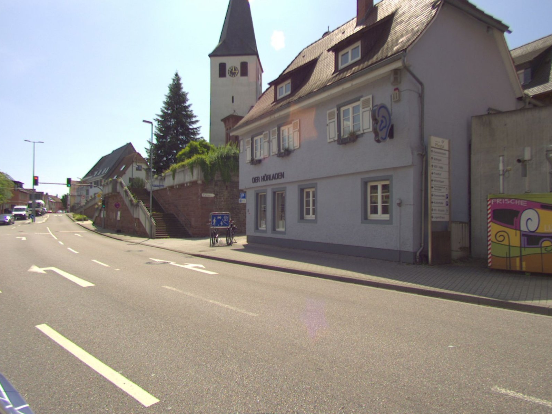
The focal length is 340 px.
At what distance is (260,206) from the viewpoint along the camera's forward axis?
17.3m

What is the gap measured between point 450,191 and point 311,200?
17.2 feet

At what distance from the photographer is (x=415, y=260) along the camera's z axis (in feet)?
31.9

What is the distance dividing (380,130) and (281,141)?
5991 mm

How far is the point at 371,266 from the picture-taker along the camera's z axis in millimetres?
9749

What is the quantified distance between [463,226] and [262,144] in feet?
32.1

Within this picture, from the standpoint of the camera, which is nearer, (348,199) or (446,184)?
(446,184)

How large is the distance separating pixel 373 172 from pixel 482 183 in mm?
3428

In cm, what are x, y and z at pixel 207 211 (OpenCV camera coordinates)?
(-493, 33, 2446)

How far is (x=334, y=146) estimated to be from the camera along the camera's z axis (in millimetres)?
12317

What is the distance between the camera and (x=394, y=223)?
33.7 ft

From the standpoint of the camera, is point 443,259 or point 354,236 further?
point 354,236

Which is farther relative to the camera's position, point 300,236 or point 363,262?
point 300,236

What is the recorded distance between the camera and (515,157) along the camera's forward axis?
10.5 m

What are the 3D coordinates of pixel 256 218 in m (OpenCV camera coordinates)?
(-0.98, 0.58, 17.03)

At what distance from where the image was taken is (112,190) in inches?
1414

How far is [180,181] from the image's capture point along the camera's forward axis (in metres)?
26.6

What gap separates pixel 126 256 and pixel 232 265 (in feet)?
17.0

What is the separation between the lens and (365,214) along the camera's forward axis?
444 inches

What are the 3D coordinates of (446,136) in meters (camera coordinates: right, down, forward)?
(5.27, -2.12, 10.77)

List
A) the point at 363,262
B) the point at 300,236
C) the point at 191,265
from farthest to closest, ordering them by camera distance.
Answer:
the point at 300,236
the point at 191,265
the point at 363,262

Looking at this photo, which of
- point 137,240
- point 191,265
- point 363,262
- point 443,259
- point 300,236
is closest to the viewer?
point 443,259

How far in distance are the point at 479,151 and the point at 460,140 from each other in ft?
2.19
